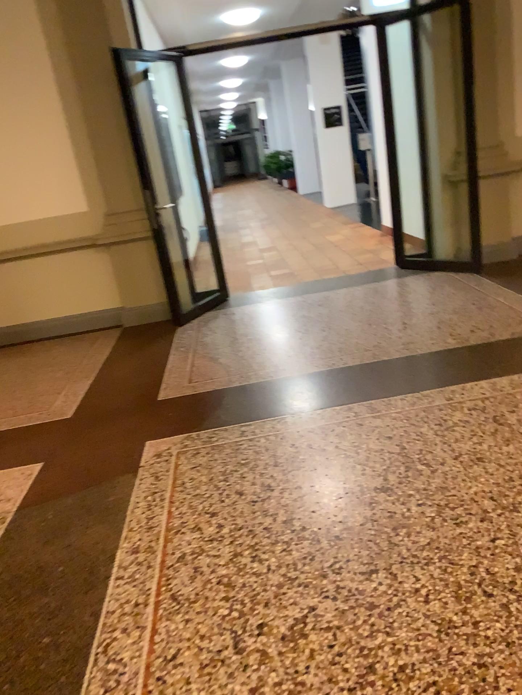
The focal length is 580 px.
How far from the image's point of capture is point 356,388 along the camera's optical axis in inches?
126

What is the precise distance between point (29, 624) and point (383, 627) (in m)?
1.16

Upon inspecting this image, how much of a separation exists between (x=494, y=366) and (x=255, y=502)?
160 cm

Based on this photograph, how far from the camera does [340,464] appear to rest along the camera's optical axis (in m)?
2.52

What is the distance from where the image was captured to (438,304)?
439 cm

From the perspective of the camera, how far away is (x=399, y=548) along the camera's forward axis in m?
1.96

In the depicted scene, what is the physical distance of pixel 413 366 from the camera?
335 centimetres

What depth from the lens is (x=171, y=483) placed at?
8.53 ft

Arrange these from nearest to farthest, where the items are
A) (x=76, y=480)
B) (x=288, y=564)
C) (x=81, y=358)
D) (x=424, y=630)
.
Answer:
(x=424, y=630)
(x=288, y=564)
(x=76, y=480)
(x=81, y=358)

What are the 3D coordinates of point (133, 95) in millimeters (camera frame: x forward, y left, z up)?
(4723, 1038, 2013)

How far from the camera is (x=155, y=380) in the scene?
3908 mm

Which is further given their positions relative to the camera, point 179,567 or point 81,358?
point 81,358

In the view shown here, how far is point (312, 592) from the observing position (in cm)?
183

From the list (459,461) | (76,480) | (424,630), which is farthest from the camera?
(76,480)

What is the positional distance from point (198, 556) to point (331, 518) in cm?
51

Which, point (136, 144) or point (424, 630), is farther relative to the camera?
point (136, 144)

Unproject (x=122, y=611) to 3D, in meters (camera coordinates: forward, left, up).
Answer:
(1.90, 0.45, -0.90)

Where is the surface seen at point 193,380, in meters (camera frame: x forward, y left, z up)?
(3.76, 0.44, -0.26)

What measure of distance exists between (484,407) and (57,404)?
263cm

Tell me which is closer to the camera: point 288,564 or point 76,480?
point 288,564

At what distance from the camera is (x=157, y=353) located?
14.8ft

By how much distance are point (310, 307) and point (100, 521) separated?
2.90 meters

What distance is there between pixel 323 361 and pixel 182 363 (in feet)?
3.46
